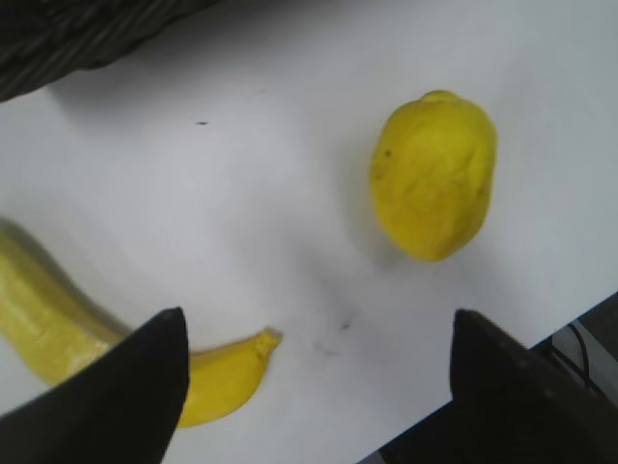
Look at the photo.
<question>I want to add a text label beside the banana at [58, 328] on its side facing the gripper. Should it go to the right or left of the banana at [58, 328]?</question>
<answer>right</answer>
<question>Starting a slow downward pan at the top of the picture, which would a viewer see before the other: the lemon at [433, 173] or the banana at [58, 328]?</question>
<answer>the lemon</answer>
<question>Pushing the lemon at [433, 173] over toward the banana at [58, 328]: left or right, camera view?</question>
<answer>left</answer>
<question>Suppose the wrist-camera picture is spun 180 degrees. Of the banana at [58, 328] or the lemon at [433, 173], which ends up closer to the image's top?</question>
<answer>the banana</answer>
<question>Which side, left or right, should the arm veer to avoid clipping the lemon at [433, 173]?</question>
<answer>left</answer>
